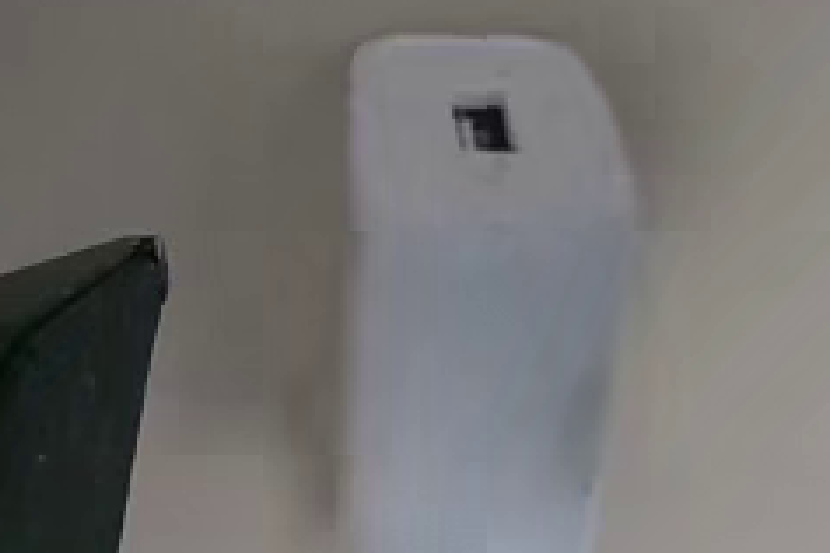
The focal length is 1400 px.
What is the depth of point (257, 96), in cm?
12.6
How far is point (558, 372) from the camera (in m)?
0.110
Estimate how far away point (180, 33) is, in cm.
12.2
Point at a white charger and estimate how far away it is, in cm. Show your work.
Location: (485, 348)
Endpoints: (349, 344), (618, 348)
Size in pixels = √((618 - 349)² + (348 - 344)²) = 269 px
Real size ≈ 2.1 cm
Distance = focal length × real size / size in pixels = 1400 × 2.1 / 269 = 10.9 cm
